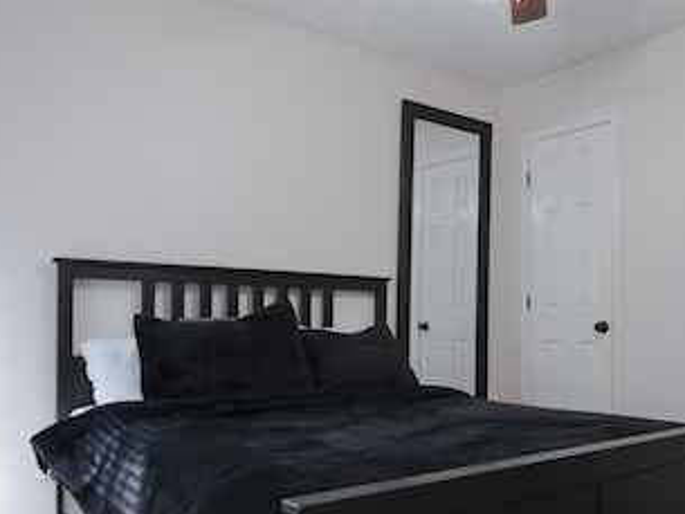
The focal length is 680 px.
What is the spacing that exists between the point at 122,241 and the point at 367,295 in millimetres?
1301

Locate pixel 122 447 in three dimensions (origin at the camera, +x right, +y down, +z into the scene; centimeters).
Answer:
(-63, 57, 209)

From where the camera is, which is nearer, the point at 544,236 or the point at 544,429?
the point at 544,429

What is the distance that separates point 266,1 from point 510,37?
4.12 ft

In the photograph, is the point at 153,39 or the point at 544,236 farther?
the point at 544,236

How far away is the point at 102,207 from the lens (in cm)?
316

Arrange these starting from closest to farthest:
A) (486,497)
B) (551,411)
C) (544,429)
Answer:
1. (486,497)
2. (544,429)
3. (551,411)

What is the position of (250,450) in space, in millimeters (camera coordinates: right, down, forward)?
(-224, 492, 1738)

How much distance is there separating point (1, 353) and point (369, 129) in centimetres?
213

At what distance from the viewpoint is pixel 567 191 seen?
3.97m

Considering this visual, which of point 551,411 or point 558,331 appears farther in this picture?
point 558,331

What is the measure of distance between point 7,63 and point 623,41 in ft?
9.51

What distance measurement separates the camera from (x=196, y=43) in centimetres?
346

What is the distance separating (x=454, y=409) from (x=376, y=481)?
121cm

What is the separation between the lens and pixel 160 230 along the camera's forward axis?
3.27 meters

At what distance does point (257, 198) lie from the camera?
3557 mm

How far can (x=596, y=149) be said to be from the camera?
3813mm

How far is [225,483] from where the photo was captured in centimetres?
148

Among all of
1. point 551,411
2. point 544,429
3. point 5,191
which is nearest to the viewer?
point 544,429

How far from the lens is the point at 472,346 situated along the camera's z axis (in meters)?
4.21

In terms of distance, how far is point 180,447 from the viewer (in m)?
1.85

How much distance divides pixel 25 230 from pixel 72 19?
3.01 ft

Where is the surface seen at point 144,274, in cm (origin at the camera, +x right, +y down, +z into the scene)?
(-83, 9, 314)
